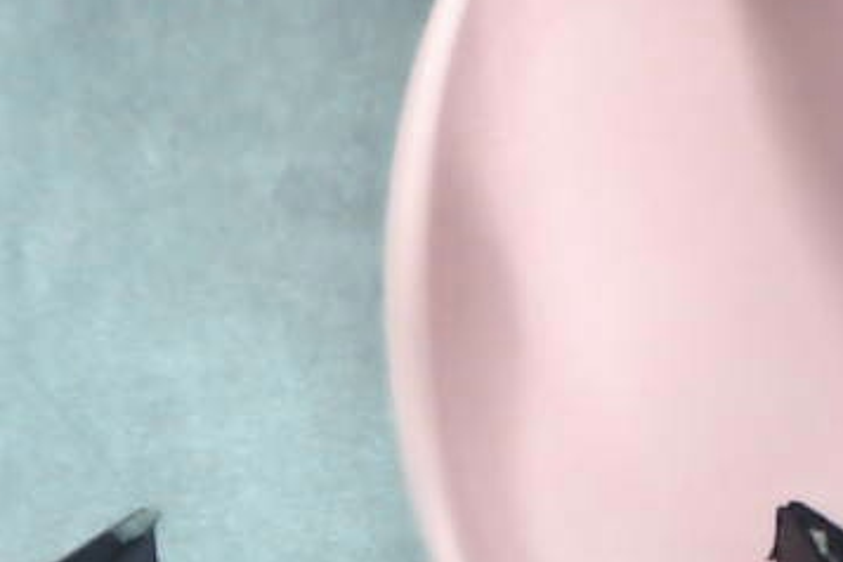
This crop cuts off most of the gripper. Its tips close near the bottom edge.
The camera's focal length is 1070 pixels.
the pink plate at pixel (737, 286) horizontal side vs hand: right
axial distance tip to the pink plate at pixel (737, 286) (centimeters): 11.7
